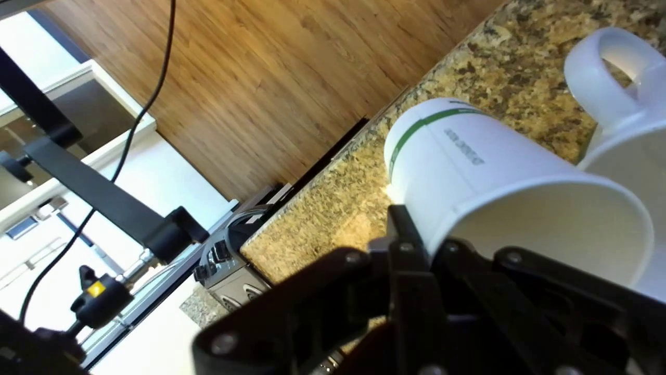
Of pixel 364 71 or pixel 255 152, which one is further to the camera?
pixel 255 152

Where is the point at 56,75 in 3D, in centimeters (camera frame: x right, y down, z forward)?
(-271.2, -109.1, 371.8)

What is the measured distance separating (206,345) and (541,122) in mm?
283

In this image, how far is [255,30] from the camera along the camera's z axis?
6.384ft

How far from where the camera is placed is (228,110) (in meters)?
2.70

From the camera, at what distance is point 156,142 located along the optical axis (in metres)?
4.09

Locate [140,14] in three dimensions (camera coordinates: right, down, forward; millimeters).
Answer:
(-1336, -1183, 2613)

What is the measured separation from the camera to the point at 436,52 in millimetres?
1391

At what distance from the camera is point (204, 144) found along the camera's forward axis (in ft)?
11.20

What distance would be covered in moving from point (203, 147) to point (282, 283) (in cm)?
358.9

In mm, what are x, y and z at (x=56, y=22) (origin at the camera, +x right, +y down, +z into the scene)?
(-2677, -1594, 3677)

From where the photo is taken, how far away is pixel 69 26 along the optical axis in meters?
3.53

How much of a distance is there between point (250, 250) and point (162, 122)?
318.3 centimetres

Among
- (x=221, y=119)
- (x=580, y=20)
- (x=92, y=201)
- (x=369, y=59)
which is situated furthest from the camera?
(x=221, y=119)

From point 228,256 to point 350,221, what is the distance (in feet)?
2.19

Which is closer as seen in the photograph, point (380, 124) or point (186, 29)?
point (380, 124)

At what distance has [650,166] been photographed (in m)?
0.19

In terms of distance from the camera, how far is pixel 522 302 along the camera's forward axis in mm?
93

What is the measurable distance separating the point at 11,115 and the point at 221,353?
453.0cm

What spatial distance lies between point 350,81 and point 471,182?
171.4cm

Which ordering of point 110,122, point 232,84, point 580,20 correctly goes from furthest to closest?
point 110,122
point 232,84
point 580,20

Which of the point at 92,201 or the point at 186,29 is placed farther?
the point at 186,29

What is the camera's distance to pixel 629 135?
0.17 metres
